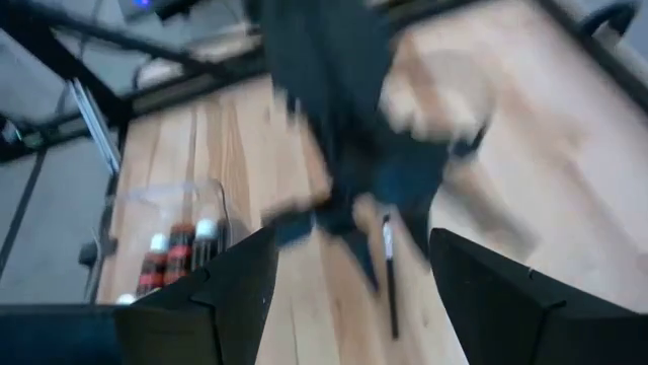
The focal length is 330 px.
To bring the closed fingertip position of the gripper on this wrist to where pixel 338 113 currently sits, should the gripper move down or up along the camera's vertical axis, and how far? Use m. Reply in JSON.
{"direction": "up", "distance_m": 0.057}

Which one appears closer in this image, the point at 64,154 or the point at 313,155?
the point at 313,155

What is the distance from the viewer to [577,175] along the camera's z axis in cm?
36.4

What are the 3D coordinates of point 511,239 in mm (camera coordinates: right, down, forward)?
(200, 60, 349)

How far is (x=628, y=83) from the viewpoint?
39.3 centimetres

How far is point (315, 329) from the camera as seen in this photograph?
35.5 centimetres

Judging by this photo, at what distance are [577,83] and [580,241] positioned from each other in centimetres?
21.8

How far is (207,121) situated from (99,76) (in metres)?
0.192

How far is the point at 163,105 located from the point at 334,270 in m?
0.456

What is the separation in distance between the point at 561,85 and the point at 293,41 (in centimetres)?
42.5

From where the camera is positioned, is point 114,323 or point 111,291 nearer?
point 114,323

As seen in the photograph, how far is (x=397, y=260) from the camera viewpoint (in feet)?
1.211

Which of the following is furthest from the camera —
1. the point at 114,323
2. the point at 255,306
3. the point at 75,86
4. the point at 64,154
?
the point at 64,154

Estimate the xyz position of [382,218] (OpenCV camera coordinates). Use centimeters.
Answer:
(7.0, 4.2, 39.8)

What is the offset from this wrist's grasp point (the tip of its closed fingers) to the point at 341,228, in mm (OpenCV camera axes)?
(2, 14, 131)

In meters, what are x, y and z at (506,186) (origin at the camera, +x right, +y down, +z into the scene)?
(0.212, 0.003, 0.379)

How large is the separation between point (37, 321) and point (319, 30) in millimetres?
152

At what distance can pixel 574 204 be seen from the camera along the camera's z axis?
35.0cm

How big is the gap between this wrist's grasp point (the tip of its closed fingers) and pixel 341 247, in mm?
290

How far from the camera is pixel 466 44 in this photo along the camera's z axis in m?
0.502

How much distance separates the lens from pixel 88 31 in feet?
1.551

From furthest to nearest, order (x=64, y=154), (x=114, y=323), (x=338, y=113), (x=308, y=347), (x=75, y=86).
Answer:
(x=64, y=154), (x=75, y=86), (x=308, y=347), (x=338, y=113), (x=114, y=323)

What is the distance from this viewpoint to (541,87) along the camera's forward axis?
1.412ft

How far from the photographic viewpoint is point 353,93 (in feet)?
0.557

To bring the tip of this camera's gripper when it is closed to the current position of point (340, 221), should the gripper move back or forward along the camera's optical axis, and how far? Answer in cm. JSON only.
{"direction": "forward", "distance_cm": 12.6}

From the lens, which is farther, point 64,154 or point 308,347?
point 64,154

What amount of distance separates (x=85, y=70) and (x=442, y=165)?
588 mm
